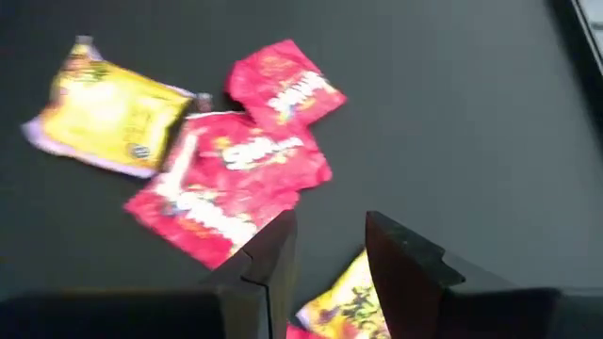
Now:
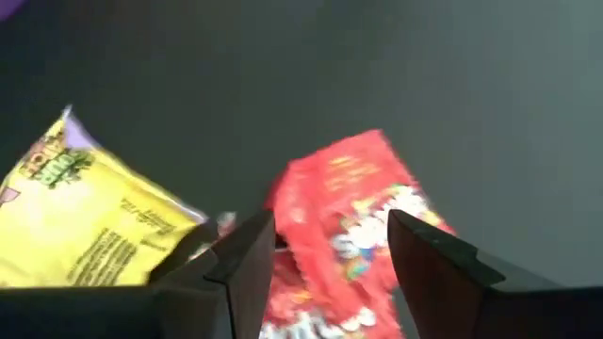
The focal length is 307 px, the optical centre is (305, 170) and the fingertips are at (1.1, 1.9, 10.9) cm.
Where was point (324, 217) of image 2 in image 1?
[263, 90]
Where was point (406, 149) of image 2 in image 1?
[311, 50]
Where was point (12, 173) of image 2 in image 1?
[59, 77]
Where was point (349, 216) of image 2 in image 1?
[278, 88]
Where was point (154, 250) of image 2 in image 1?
[167, 115]
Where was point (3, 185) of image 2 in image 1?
[56, 85]
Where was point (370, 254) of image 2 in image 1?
[294, 109]
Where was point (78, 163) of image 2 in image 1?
[101, 71]
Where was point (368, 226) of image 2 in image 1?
[290, 93]
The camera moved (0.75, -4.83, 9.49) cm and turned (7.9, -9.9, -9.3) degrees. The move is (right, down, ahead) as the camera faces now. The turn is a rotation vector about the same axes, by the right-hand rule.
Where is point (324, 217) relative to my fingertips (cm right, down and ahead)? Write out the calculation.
Same point in image 1: (263, 90)
Lens distortion: small
Corrected for the turn = (263, 90) rotated by (-7.9, 9.9, 9.3) degrees = (326, 133)
Shift in y = 133 - 217 = -84 px
Pixels from centre = 133 - 170 = -37 px
Depth = (focal length * move down - pixels from centre * move ahead) / shift = (307 * (-4.83) - (-37) * 9.49) / (-84) = (-1482.81 - (-351.13)) / (-84) = -1131.68 / (-84) = 13.5 cm
Right of the camera = (x - centre x) * depth / focal length = (324 - 305) * 13.5 / 307 = 0.8 cm
Down from the camera = (y - centre y) * depth / focal length = (217 - 170) * 13.5 / 307 = 2.1 cm
From the fingertips = (right, down, depth) - fingertips = (0.8, 2.1, 13.5) - (1.1, 1.9, 10.9) = (-0.3, 0.2, 2.6) cm
Between the fingers? no
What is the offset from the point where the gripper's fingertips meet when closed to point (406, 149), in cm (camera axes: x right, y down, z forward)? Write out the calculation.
Same point in image 1: (311, 50)
Lens distortion: small
Corrected for the turn = (311, 50) rotated by (-7.9, 9.9, 9.3) degrees = (379, 101)
Shift in y = 101 - 149 = -48 px
Pixels from centre = 101 - 170 = -69 px
Depth = (focal length * move down - pixels from centre * move ahead) / shift = (307 * (-4.83) - (-69) * 9.49) / (-48) = (-1482.81 - (-654.81)) / (-48) = -828 / (-48) = 17.2 cm
Right of the camera = (x - centre x) * depth / focal length = (406 - 305) * 17.2 / 307 = 5.7 cm
Down from the camera = (y - centre y) * depth / focal length = (149 - 170) * 17.2 / 307 = -1.2 cm
From the fingertips = (right, down, depth) - fingertips = (5.7, -1.2, 17.2) - (1.1, 1.9, 10.9) = (4.6, -3.1, 6.3) cm
Between the fingers? no
